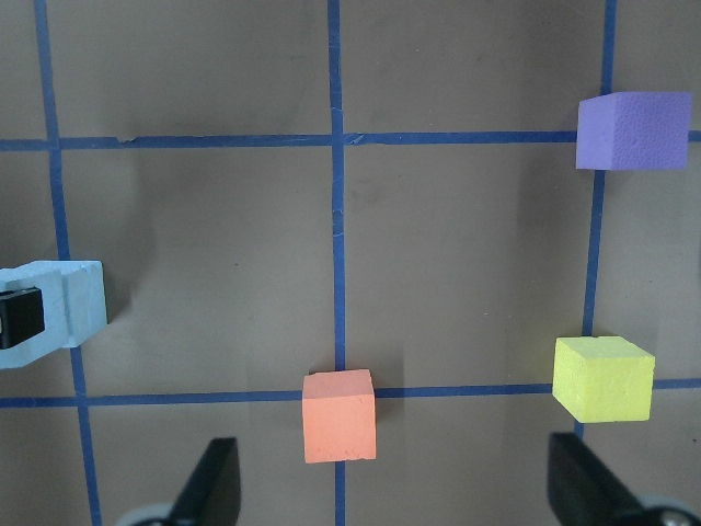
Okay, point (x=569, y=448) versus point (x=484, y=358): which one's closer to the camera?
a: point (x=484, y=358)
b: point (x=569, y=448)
b
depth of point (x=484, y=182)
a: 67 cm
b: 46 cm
b
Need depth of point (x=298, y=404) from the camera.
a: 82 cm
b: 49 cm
b
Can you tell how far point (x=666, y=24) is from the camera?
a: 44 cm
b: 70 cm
a
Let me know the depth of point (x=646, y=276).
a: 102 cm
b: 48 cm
b
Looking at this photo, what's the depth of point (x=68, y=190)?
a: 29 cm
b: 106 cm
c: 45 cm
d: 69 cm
c
